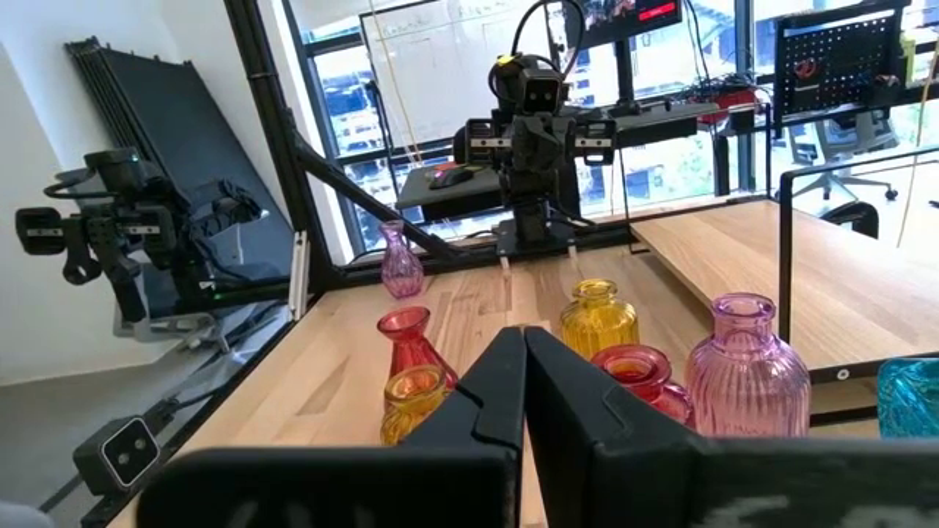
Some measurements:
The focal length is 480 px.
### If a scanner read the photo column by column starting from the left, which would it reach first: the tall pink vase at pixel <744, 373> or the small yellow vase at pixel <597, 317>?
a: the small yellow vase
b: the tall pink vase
a: the small yellow vase

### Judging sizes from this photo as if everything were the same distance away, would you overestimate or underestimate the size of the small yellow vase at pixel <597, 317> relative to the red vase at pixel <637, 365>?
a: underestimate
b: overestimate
a: underestimate

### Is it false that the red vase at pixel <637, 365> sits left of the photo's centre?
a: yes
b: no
a: yes

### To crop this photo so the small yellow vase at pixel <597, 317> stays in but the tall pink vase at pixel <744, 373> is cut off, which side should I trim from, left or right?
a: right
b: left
a: right

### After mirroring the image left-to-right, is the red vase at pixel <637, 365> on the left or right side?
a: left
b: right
a: left

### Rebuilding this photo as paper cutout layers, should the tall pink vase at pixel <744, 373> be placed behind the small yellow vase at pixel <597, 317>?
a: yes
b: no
b: no

